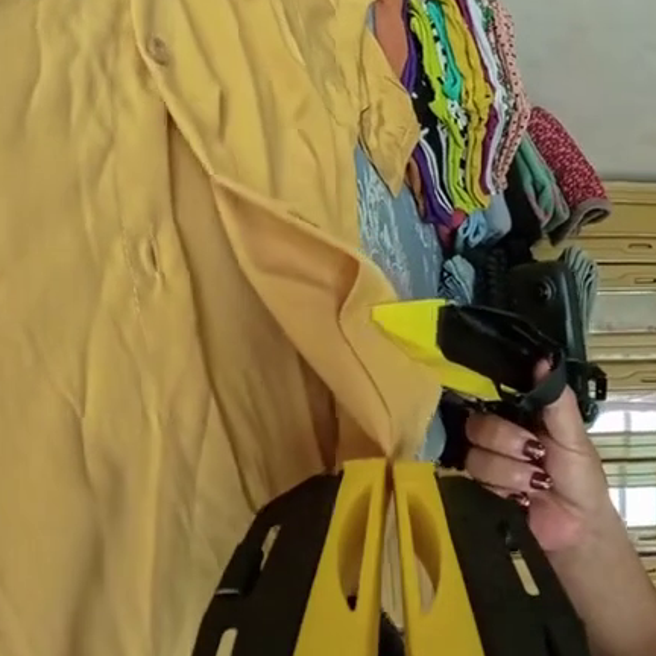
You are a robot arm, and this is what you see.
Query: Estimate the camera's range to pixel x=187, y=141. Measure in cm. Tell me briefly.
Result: In this image, the depth of pixel x=187, y=141 is roughly 25.2 cm.
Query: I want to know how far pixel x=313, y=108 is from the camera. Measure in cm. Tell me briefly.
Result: Measured from the camera, pixel x=313, y=108 is 43.2 cm away.
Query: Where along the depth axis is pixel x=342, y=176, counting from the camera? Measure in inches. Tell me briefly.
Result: The z-distance from the camera to pixel x=342, y=176 is 19.4 in.
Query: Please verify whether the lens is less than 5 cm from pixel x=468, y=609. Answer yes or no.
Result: No
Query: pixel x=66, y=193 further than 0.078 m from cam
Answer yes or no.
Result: Yes
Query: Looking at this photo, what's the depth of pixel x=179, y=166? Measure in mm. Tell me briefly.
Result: Pixel x=179, y=166 lies at roughly 248 mm from the camera.
